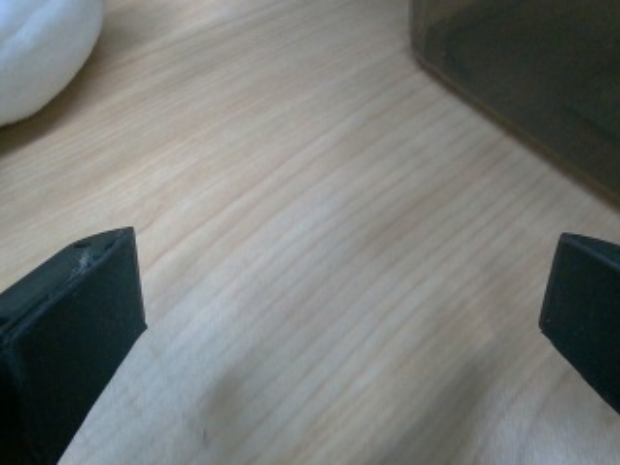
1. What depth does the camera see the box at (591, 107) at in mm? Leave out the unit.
157
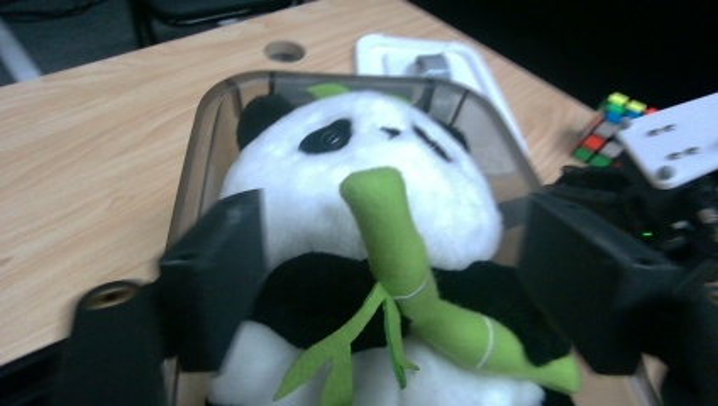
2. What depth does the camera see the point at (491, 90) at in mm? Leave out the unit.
435
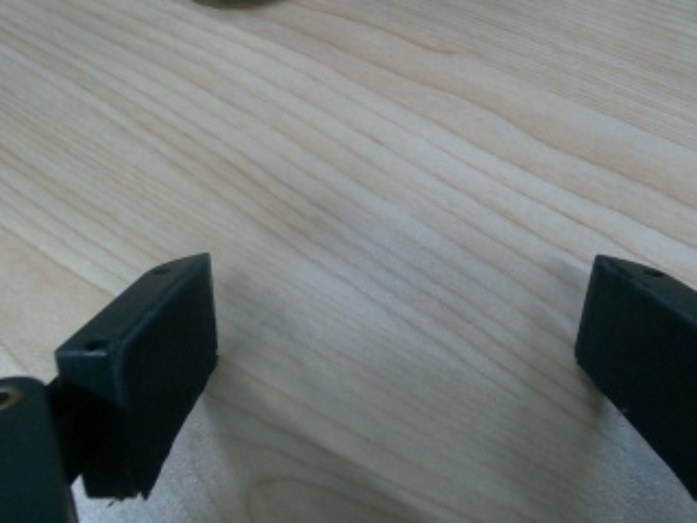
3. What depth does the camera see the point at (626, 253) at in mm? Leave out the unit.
112
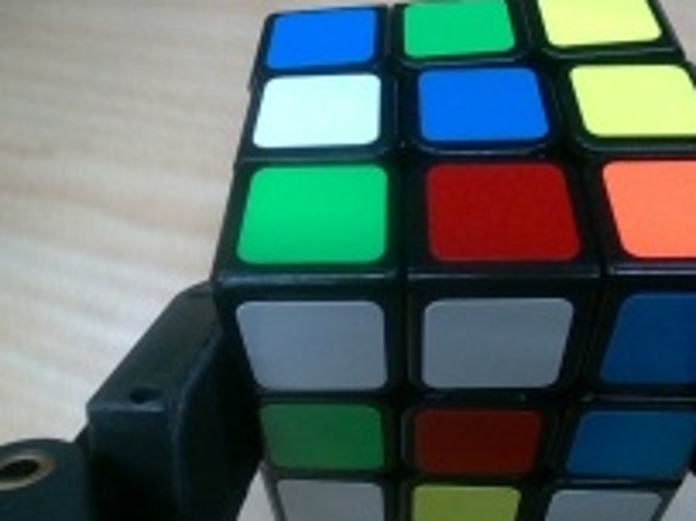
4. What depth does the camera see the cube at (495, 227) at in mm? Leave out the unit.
71
